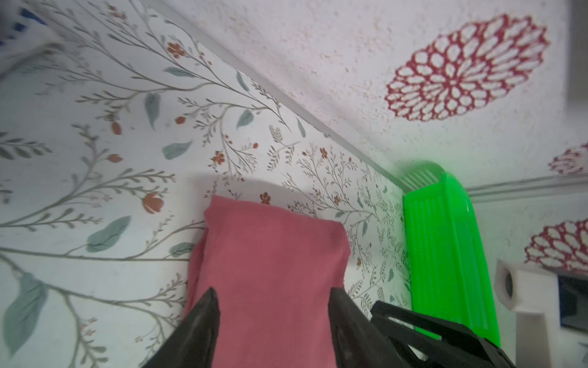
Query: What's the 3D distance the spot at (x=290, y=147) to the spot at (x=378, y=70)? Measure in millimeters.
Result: 158 millimeters
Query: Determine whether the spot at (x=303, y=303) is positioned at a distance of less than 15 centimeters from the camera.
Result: no
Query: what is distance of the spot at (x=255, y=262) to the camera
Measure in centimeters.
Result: 19.0 centimeters
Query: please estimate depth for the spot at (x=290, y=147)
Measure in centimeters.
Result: 27.6 centimeters
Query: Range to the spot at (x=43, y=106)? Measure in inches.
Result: 5.4 inches
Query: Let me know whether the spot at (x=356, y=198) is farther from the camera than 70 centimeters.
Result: no
